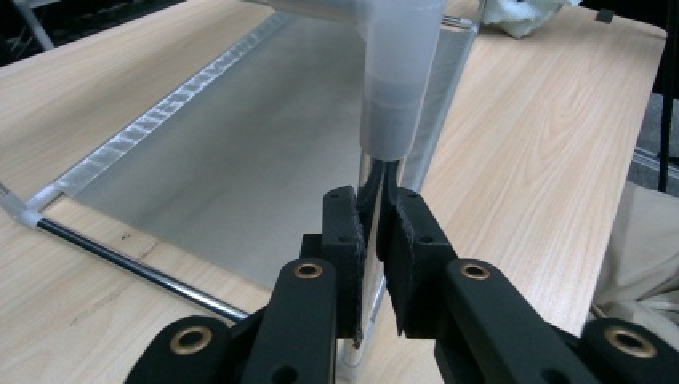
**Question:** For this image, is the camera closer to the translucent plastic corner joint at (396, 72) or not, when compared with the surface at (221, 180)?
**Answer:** Yes.

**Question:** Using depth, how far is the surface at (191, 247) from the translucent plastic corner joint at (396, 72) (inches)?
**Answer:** Best guess: 8.9 in.

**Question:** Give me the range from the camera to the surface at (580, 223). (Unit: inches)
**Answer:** The depth is 11.0 in.

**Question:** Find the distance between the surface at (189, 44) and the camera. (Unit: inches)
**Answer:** Approximately 17.3 in.

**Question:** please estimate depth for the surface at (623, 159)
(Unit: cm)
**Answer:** The camera is 32.8 cm from the surface at (623, 159).

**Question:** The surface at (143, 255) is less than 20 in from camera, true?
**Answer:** Yes.

